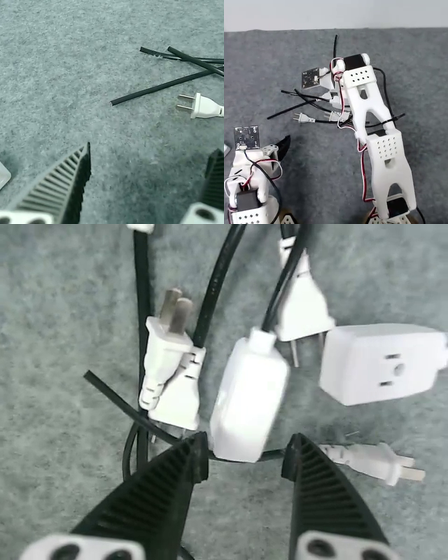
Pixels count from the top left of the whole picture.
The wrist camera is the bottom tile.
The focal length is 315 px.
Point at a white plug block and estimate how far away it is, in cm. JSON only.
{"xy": [248, 396], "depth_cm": 13.0}
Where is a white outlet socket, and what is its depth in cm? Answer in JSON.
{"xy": [378, 360], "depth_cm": 12.8}
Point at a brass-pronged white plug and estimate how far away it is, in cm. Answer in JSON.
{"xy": [169, 367], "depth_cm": 13.2}
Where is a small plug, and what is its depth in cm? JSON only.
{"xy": [370, 462], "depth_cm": 17.3}
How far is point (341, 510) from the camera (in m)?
0.09
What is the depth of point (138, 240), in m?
0.12
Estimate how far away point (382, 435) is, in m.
0.18
